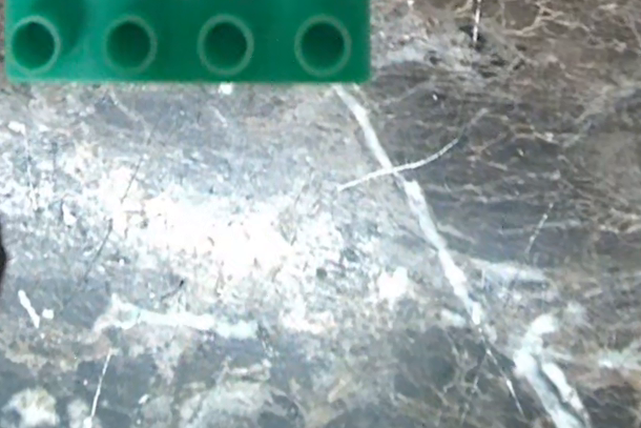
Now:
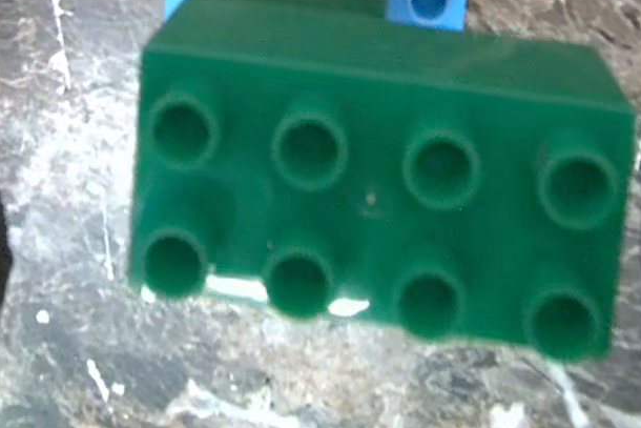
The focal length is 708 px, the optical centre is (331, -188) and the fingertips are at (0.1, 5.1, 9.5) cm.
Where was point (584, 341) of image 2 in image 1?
[337, 61]
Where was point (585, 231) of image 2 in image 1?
out of view
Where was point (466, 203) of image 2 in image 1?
out of view
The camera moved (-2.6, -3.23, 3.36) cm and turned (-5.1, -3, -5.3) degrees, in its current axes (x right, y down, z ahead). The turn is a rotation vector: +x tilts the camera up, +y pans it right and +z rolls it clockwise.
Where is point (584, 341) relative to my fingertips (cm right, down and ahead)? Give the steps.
Match in image 1: (337, 61)
Lens distortion: small
Without the rotation = (337, 61) rotated by (5.1, 3, 5.3) degrees = (354, -6)
Disparity in y = -6 - 341 = -347 px
Pixels from centre = -6 - (-188) = 182 px
Depth = (focal length · move down - pixels from centre · move ahead) / disparity = (708 · (-3.23) - 182 · 3.36) / (-347) = (-2286.84 - 611.52) / (-347) = -2898.36 / (-347) = 8.4 cm
Right of the camera ≈ 3.0 cm
Down from the camera ≈ 5.8 cm
Offset = (right, down, depth) - fingertips = (3.0, 5.8, 8.4) - (0.1, 5.1, 9.5) = (2.9, 0.7, -1.1) cm
Between the fingers? maybe
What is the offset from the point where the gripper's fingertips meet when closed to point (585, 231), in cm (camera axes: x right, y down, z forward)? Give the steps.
Match in image 1: out of view, so can't triangulate
Depth ≈ 8.6 cm
Right of the camera ≈ 3.1 cm
Down from the camera ≈ 4.8 cm
Offset = (right, down, depth) - fingertips = (3.1, 4.8, 8.6) - (0.1, 5.1, 9.5) = (3.0, -0.3, -0.9) cm
Between the fingers? maybe
